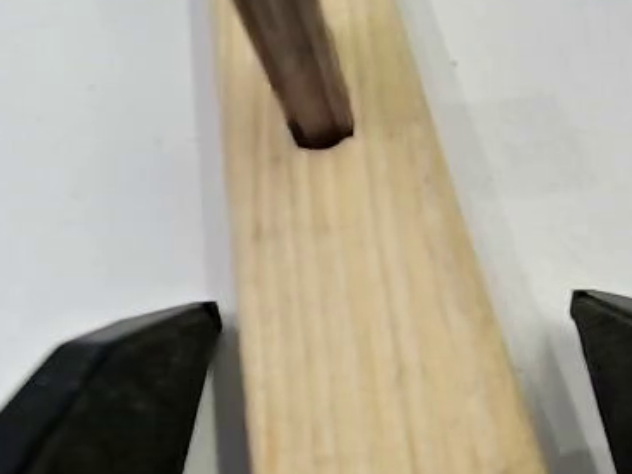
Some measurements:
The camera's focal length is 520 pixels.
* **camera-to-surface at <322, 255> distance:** 84 millimeters.
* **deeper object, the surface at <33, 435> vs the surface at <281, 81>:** The surface at <281, 81>.
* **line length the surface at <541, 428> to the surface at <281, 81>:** 75 millimeters.
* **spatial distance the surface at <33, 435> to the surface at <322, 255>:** 45 millimeters.
